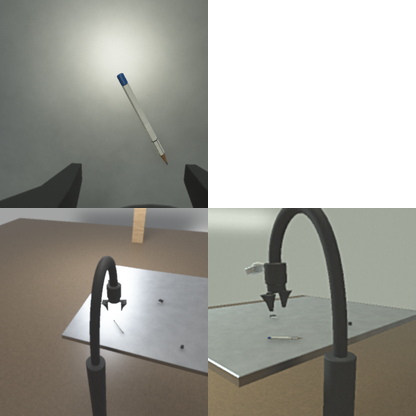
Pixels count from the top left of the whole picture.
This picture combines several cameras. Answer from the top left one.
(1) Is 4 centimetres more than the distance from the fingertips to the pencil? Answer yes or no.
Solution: no
